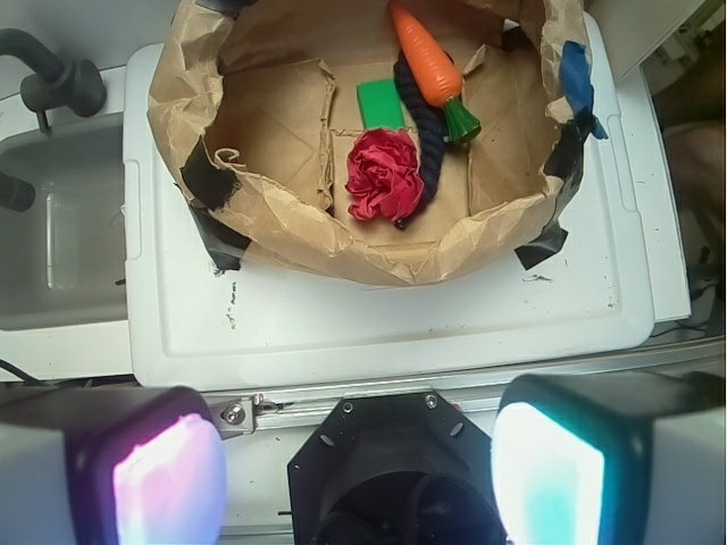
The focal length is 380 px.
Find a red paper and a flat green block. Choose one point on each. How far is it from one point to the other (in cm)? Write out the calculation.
Red paper: at (386, 175), depth: about 23.7 cm
Flat green block: at (381, 102), depth: about 28.1 cm
Gap across the image: about 6.8 cm
Depth gap = 28.1 - 23.7 = 4.4 cm
Distance = sqrt(gap across the image^2 + depth gap^2) = sqrt(6.8^2 + 4.4^2) = 8.1 cm
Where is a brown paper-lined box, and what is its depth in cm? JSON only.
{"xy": [187, 102], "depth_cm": 19.0}
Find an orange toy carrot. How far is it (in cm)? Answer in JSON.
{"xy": [426, 55], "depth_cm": 26.3}
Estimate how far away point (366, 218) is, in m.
0.27
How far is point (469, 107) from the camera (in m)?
0.28
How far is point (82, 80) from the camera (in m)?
0.30
